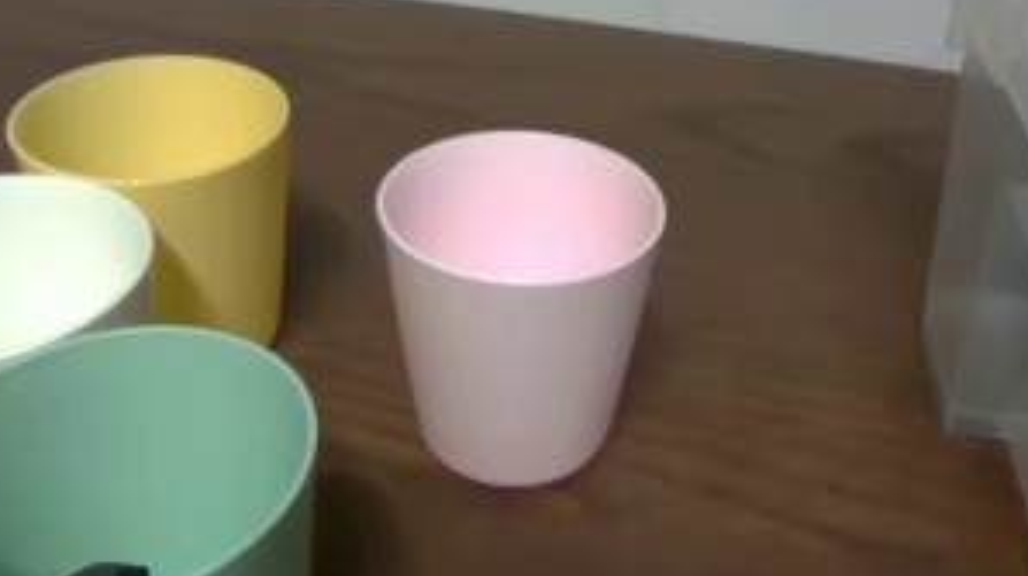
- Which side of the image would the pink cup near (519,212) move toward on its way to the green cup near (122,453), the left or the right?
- Left
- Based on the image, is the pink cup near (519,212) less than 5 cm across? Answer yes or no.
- No
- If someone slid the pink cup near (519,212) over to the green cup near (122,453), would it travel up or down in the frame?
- Down
